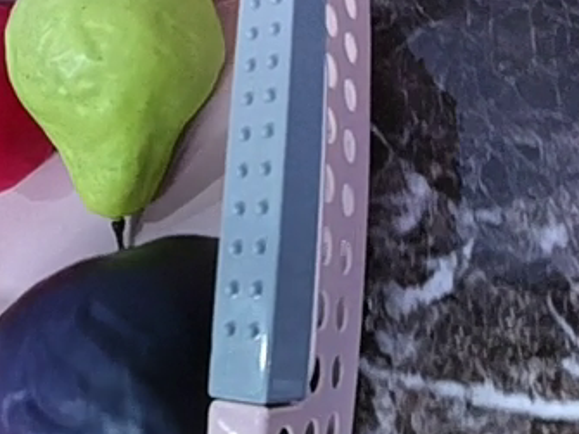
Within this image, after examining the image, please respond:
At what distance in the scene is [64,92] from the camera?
15.7 cm

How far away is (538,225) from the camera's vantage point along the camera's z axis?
6.32 inches

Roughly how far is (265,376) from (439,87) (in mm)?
128

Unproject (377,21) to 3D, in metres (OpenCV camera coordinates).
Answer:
(0.031, -0.068, 0.198)

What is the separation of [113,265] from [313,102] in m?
0.065

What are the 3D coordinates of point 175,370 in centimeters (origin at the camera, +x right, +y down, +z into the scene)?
(-2.4, 3.2, 12.0)

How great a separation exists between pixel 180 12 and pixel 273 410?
0.117m

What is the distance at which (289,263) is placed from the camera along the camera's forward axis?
3.64 inches

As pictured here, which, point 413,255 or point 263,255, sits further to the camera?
point 413,255

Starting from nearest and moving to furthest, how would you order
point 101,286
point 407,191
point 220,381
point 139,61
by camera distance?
point 220,381
point 101,286
point 139,61
point 407,191

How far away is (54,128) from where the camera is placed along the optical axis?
167mm

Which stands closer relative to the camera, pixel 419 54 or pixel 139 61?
pixel 139 61

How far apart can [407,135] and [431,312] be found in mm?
55

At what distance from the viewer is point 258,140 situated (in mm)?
95

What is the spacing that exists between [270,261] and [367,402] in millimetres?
95

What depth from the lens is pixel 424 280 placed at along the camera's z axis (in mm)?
170

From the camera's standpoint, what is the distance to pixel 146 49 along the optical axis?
155 millimetres

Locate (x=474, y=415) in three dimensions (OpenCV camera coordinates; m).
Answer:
(0.053, 0.054, 0.154)

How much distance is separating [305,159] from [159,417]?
60mm

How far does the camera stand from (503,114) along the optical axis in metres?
0.173

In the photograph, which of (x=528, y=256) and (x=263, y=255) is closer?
(x=263, y=255)

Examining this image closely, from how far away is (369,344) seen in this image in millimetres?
173

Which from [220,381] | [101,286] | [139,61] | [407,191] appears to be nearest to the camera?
[220,381]
